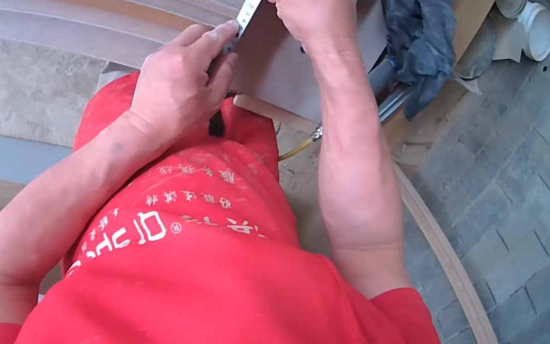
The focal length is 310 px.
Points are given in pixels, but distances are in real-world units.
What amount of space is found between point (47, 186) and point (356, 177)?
1.016ft

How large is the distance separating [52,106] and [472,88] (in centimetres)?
187.8

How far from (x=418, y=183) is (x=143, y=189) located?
6.594ft

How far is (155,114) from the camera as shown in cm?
29.0

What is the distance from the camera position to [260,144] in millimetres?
484

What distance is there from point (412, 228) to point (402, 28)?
71.72 inches

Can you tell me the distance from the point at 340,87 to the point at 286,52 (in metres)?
0.18

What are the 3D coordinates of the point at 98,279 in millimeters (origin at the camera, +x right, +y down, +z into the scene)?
(-130, 81, 196)

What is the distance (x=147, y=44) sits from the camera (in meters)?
0.34

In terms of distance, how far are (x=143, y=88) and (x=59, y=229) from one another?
0.17m

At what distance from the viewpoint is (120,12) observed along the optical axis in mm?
292

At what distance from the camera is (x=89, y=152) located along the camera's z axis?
0.27 meters

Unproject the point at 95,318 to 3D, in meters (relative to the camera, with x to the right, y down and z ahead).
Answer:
(-0.114, 0.097, 0.161)

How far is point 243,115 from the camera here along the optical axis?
476 millimetres

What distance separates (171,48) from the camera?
0.922 ft

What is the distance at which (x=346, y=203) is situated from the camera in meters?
0.34

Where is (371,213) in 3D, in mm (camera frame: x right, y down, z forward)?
(106, 43, 326)

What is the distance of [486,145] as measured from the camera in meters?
1.54
